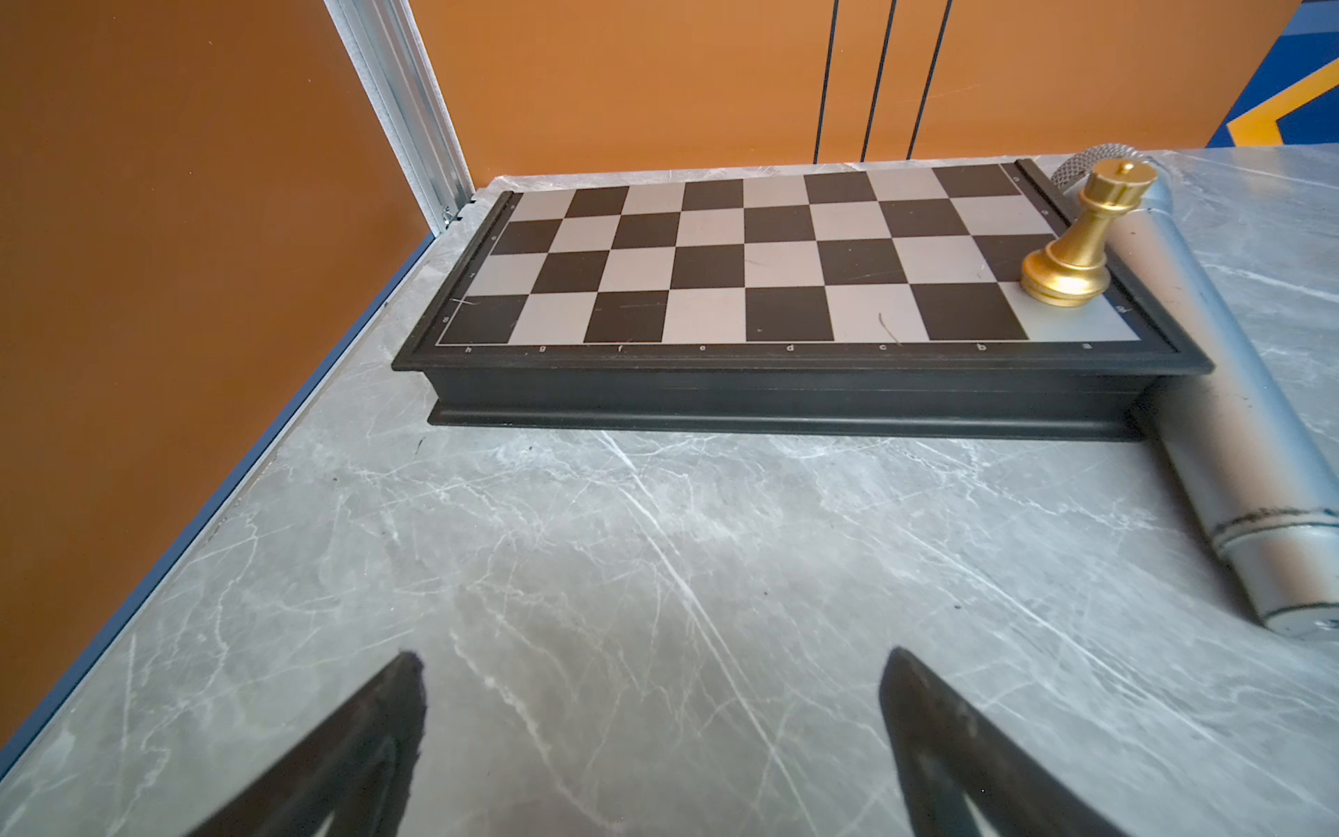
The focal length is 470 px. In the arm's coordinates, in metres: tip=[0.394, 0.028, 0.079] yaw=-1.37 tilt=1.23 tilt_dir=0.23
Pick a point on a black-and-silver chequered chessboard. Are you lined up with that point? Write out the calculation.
Black-and-silver chequered chessboard: pixel (723, 252)
Going straight down, the gripper lands at: (669, 751)
Error right in the picture ≈ 0.038 m
Error up in the picture ≈ 0.191 m
Picture right, in the arm's axes = (cos(yaw), sin(yaw)) = (cos(-1.37), sin(-1.37)) = (0.199, -0.980)
Picture up, in the arm's axes = (-sin(yaw), cos(yaw)) = (0.980, 0.199)
Move = error right × picture right + error up × picture up = 0.038 × (0.199, -0.980) + 0.191 × (0.980, 0.199) = (0.195, 0.001) m
Goal = tip + move = (0.394, 0.028) + (0.195, 0.001) = (0.589, 0.029) m
Length of the move = √(0.195² + 0.001²) = 0.195 m
Lined up (within 0.02 m)? 0.195 ≥ 0.02, so no
